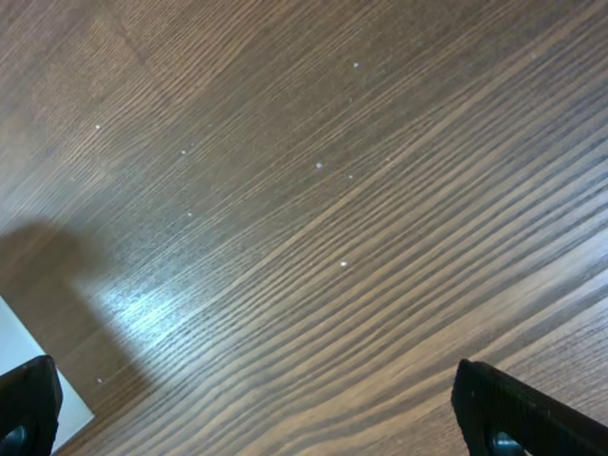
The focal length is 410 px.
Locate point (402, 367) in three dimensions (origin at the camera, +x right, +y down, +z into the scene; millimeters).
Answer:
(65, 93, 280)

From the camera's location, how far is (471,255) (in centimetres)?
26.6

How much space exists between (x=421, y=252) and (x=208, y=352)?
0.552ft

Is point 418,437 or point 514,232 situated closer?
point 514,232

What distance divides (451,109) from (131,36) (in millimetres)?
228

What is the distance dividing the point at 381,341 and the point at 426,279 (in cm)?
5.1

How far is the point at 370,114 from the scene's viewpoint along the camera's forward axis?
0.267m

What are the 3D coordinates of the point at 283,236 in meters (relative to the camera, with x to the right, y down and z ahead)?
(-0.015, 0.006, 0.284)

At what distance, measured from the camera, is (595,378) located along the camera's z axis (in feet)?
0.862

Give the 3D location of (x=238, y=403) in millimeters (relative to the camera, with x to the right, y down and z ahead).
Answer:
(-49, 131, 302)

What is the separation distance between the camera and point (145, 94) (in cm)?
29.0

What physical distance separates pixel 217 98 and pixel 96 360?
0.749 ft

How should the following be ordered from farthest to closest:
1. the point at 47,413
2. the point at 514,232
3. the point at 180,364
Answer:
the point at 180,364 → the point at 514,232 → the point at 47,413

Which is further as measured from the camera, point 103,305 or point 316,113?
point 103,305

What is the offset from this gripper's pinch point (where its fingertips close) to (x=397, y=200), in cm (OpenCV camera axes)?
(6.8, -5.2, 17.5)

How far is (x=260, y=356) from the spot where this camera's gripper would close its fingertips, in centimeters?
21.1

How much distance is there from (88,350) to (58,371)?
0.036 meters

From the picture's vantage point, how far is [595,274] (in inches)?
10.10

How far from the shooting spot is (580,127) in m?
0.250

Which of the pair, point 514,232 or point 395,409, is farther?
point 395,409

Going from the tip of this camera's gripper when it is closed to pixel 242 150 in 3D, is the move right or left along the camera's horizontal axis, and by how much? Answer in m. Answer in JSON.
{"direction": "left", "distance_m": 0.034}

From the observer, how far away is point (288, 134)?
0.907ft

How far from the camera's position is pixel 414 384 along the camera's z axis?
0.280 m

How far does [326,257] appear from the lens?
28.1 cm

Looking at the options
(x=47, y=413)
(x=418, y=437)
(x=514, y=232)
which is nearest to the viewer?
(x=47, y=413)

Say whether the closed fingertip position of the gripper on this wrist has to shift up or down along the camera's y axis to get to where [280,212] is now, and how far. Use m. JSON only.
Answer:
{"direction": "up", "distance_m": 0.045}

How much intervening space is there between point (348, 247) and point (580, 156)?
0.471ft
